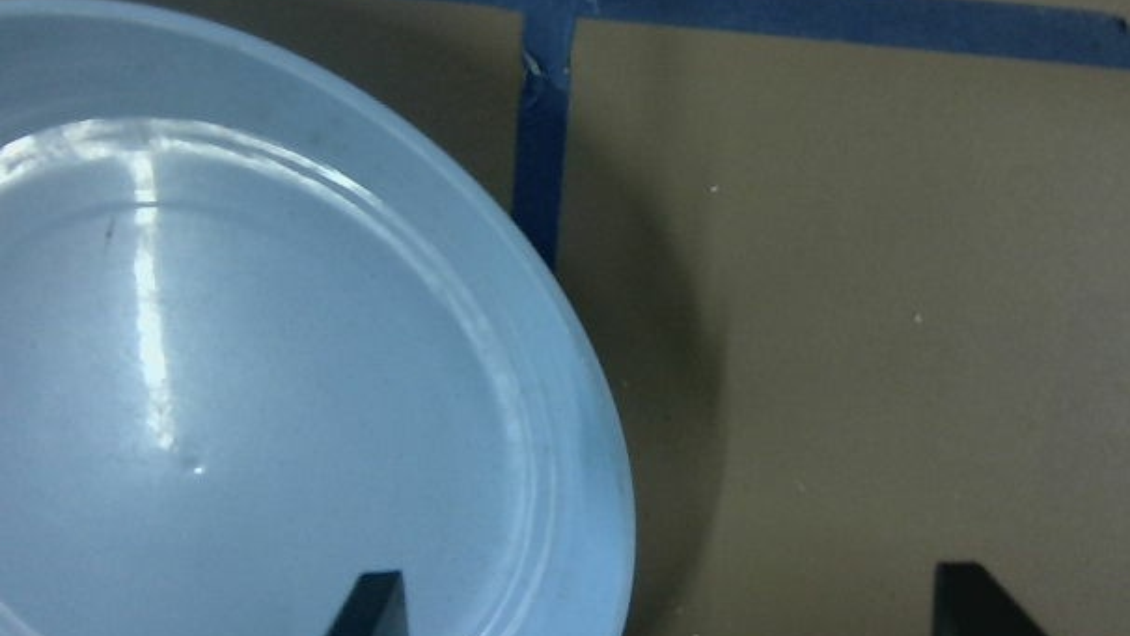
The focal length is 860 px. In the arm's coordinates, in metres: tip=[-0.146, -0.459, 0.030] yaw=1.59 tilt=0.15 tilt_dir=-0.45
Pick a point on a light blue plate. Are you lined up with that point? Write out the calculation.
Light blue plate: pixel (295, 368)
Where the gripper would land: (665, 507)
Error right in the image ≈ -0.079 m
Error up in the image ≈ 0.034 m
Image right, in the arm's axes = (cos(yaw), sin(yaw)) = (cos(1.59), sin(1.59)) = (-0.019, 1.000)
Image up, in the arm's axes = (-sin(yaw), cos(yaw)) = (-1.000, -0.019)
Move = error right × image right + error up × image up = -0.079 × (-0.019, 1.000) + 0.034 × (-1.000, -0.019) = (-0.032, -0.080) m
New position = tip + move = (-0.146, -0.459) + (-0.032, -0.080) = (-0.178, -0.539) m
Distance to move = √((-0.032)² + (-0.080)²) = 0.086 m
Lined up (within 0.02 m)? 0.086 ≥ 0.02, so no
